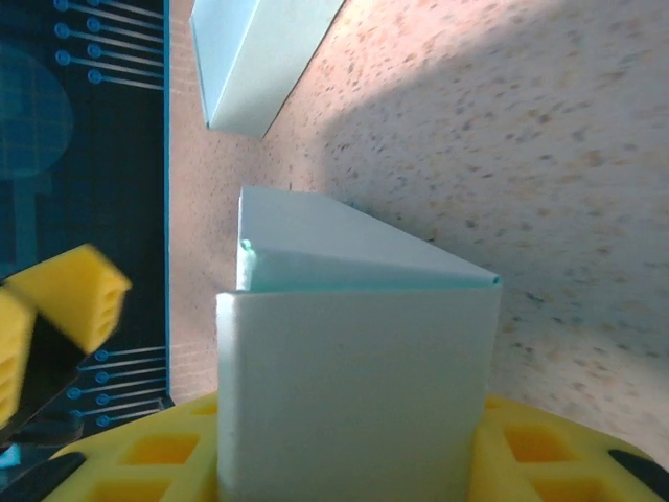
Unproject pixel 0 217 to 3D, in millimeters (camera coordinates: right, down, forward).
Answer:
(-467, -53, 564)

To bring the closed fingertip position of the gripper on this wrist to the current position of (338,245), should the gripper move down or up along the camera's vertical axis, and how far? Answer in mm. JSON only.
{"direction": "up", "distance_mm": 36}

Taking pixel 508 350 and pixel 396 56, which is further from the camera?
pixel 396 56

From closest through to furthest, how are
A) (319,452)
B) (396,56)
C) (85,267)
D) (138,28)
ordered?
(319,452), (396,56), (85,267), (138,28)

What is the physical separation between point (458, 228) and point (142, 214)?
0.625 metres

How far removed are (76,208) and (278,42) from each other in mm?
531

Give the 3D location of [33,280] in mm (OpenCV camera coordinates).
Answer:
(-156, 13, 210)

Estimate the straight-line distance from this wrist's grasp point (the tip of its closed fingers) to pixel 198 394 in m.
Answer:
0.439

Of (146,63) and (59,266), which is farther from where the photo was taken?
(146,63)

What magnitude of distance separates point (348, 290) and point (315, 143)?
7.67 inches

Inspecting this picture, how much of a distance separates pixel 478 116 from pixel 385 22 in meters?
0.075

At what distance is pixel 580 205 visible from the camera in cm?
11.4

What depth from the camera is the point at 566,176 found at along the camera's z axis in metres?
0.117

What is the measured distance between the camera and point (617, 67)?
10.5cm

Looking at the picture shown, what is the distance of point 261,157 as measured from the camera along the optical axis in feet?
0.997

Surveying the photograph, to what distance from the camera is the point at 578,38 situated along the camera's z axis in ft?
0.371

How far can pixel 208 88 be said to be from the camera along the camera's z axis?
27.2 centimetres

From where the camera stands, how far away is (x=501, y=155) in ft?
0.443

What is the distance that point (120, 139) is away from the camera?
2.074ft

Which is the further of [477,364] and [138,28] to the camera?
[138,28]

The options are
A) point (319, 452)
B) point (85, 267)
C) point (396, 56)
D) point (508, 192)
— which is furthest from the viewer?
point (85, 267)

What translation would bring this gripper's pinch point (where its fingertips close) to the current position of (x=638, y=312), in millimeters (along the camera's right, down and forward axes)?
(75, -20, 10)

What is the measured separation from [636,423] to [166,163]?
690 millimetres

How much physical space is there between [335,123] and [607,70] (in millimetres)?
135

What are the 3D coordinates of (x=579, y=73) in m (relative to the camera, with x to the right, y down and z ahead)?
(0.068, -0.051, 0.113)

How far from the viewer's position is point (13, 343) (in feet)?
0.509

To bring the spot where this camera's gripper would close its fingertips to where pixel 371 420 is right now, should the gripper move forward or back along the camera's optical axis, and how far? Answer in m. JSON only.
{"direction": "back", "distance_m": 0.033}
